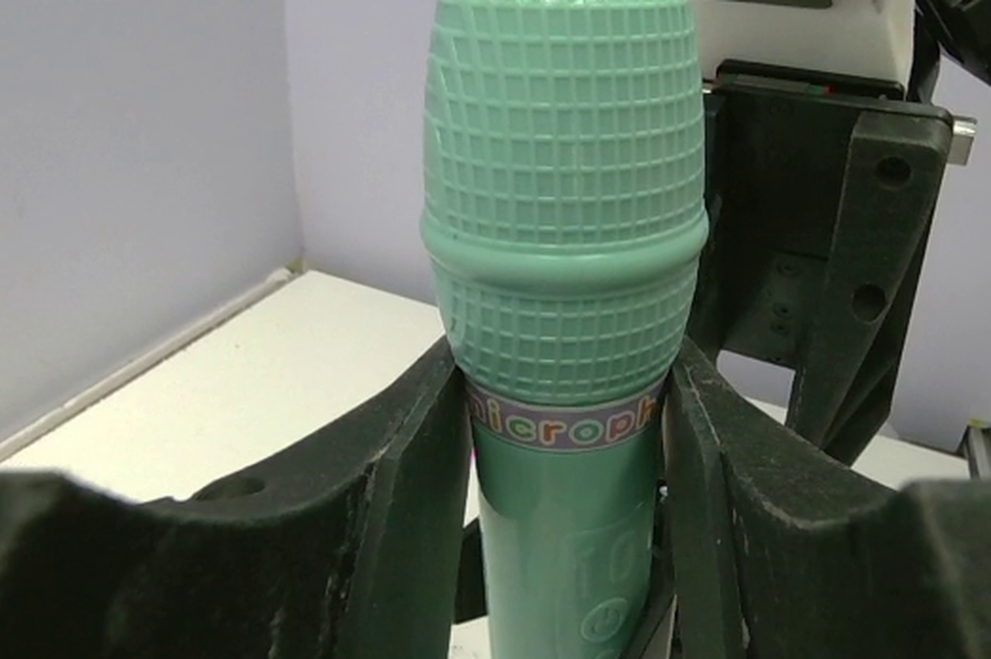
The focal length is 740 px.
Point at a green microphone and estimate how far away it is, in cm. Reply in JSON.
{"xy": [563, 218], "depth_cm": 10.1}
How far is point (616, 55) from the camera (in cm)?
9.5
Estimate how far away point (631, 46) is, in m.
0.096
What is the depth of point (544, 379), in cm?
11.4
